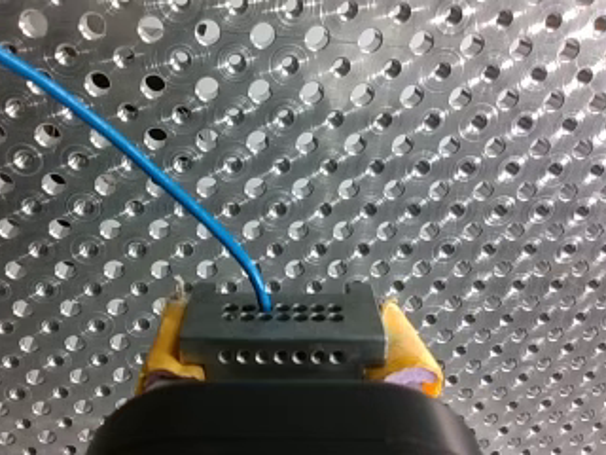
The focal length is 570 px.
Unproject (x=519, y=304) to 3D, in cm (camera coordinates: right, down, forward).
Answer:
(10.8, 3.8, 29.1)

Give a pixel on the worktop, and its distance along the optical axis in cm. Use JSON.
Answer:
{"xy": [485, 143], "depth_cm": 24.6}

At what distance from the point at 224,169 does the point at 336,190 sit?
0.05 meters

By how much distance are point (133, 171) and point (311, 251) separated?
8.5cm

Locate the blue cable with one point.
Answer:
(106, 127)

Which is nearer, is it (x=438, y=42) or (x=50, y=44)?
(x=50, y=44)

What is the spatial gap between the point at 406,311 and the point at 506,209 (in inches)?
2.64

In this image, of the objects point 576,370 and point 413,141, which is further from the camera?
point 576,370

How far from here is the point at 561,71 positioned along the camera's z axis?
0.776 ft

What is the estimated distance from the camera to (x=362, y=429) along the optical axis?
7.6 cm

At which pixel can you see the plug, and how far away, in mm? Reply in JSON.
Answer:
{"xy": [283, 327], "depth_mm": 116}

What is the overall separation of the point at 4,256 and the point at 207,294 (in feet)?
0.49

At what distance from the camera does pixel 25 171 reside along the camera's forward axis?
220 mm

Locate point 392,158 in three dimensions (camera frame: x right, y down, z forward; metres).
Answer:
(0.038, -0.029, 0.243)

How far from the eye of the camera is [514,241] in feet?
0.89

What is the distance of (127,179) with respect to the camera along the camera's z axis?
0.23m

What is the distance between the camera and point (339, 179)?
0.798ft

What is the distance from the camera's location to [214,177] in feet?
0.77

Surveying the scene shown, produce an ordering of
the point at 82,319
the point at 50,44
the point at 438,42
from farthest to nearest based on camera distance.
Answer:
the point at 82,319 → the point at 438,42 → the point at 50,44

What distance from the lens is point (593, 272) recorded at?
288mm
